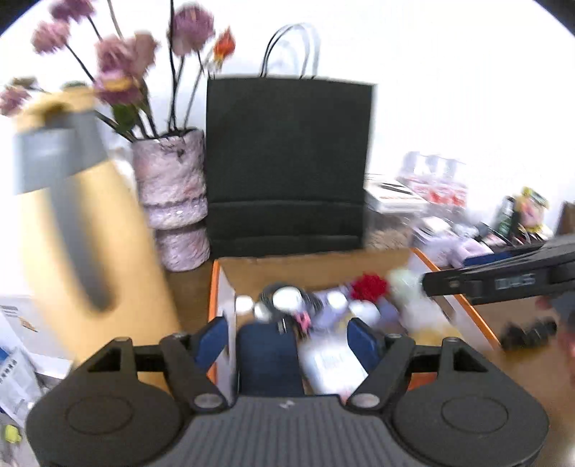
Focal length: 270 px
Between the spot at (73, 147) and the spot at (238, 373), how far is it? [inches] About 10.3 inches
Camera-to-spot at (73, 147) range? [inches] About 4.7 inches
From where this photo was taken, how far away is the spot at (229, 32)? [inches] About 8.0 inches
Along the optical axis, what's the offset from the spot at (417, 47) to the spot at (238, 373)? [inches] About -3.7 inches
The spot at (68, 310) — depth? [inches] About 5.7 inches
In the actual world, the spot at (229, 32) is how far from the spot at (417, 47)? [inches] About 15.7 inches
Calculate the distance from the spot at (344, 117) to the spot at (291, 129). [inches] About 3.2 inches
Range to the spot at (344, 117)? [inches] About 13.8 inches
